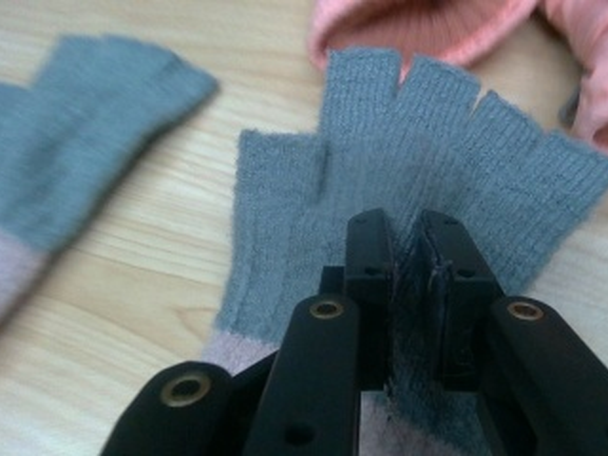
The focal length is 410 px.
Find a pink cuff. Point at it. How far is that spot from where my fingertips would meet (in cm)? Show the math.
Where the fingertips would meet: pixel (393, 251), depth ≈ 11.2 cm
Pink cuff: pixel (449, 31), depth ≈ 16.7 cm
Forward = object depth - fingertip depth = 16.7 - 11.2 = 5.5 cm
Right of the fingertips ≈ 2.7 cm
Down from the fingertips ≈ -8.6 cm
Straight-line distance = √(forward² + right² + down²) = √(5.5² + 2.7² + (-8.6)²) = 10.6 cm
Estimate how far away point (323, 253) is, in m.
0.11
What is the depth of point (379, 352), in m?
0.07
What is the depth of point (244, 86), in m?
0.19
